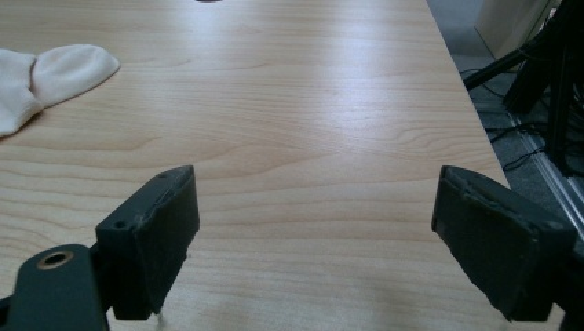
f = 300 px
Prompt: nearer the camera? the surface at [412, 135] or the surface at [124, 37]
Response: The surface at [412, 135].

Prompt: Could you estimate how far the surface at [475, 317] is from the camera?
Response: About 11.1 centimetres.

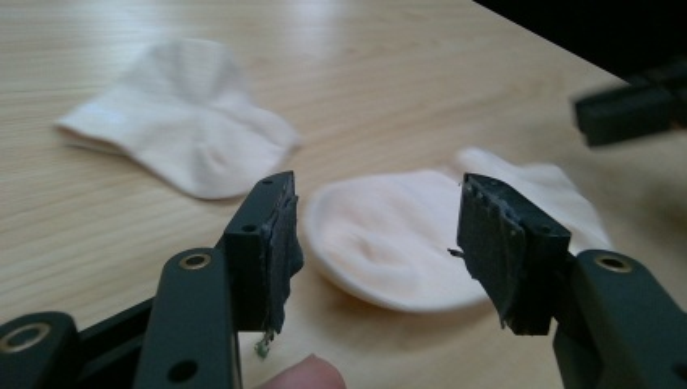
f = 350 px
Prompt: nearer the camera? the surface at [499, 47] or the surface at [279, 373]
Response: The surface at [279, 373].

Prompt: Could you estimate how far the surface at [593, 73] is from the camera?
Response: About 43.5 centimetres.

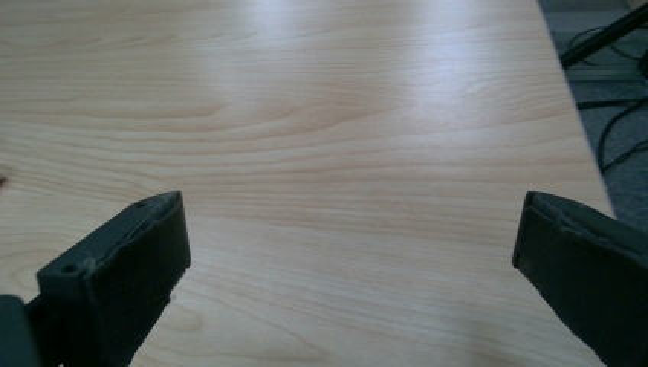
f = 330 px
Prompt: nearer the camera? the surface at [508, 217] or the surface at [439, 126]
Response: The surface at [508, 217].

Prompt: Could you estimate how far the surface at [159, 75] is from the camera?
Response: About 25.8 centimetres.

